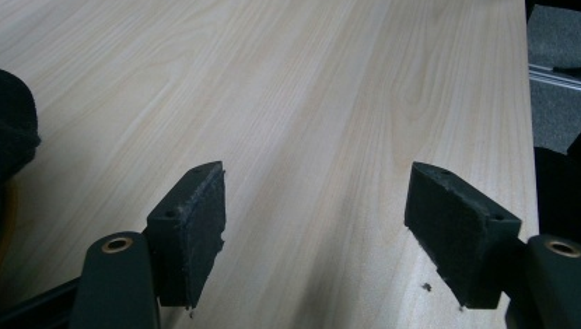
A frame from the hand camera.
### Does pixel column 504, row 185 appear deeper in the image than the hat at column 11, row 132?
Yes.

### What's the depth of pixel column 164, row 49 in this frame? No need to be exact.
228 mm.

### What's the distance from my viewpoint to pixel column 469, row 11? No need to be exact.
250 mm.

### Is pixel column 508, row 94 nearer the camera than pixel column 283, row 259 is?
No.

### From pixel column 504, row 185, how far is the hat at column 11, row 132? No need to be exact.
203 mm.

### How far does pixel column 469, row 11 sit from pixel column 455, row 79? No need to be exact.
88 mm.

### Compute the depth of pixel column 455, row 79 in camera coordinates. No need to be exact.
207 mm.

